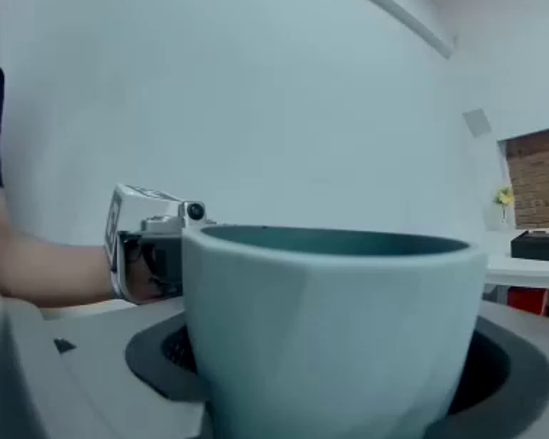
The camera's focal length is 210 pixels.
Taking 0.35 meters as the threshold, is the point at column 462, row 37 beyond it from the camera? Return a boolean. True
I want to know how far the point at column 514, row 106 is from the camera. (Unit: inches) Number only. 28.1
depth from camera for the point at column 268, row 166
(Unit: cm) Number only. 52.9
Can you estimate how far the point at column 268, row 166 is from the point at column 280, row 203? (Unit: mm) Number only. 97
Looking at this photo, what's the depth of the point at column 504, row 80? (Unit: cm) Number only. 71.2
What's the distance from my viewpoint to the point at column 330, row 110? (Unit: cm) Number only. 58.5
